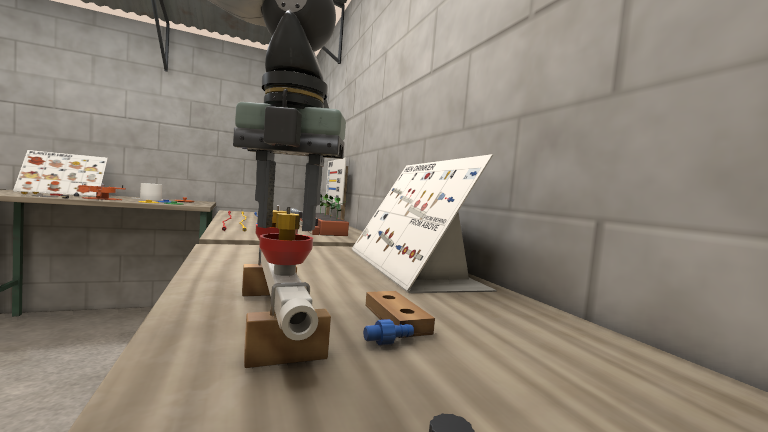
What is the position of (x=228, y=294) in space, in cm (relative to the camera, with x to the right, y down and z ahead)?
(-23.9, 12.1, 52.9)

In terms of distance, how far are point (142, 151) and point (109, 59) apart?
2.132 feet

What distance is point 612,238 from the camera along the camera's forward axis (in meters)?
0.532

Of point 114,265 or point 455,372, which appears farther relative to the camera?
point 114,265

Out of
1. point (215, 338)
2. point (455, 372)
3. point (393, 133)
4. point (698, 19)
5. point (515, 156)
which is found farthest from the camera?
point (393, 133)

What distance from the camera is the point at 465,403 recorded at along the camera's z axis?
29.6cm

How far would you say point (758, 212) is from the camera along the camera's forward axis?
385 mm

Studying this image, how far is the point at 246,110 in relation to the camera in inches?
14.07

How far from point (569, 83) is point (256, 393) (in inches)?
26.42

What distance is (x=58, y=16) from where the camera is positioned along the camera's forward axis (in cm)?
228.3

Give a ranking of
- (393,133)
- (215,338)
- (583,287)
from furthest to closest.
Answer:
1. (393,133)
2. (583,287)
3. (215,338)

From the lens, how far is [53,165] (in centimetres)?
224.3

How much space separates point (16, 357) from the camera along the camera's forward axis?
1804 millimetres

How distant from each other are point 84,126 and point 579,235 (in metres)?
3.083

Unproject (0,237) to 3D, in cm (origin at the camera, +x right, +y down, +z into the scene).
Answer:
(-253.5, 14.2, 227.1)

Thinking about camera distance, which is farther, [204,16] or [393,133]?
[204,16]

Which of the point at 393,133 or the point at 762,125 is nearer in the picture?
the point at 762,125

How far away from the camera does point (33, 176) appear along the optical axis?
2175mm

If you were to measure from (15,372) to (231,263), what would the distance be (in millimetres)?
1869

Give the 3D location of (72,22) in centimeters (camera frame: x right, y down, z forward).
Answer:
(-209.7, -130.3, 231.3)

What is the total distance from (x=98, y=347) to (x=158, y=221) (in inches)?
37.70

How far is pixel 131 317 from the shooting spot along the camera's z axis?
7.949 feet

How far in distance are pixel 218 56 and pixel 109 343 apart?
2.116m
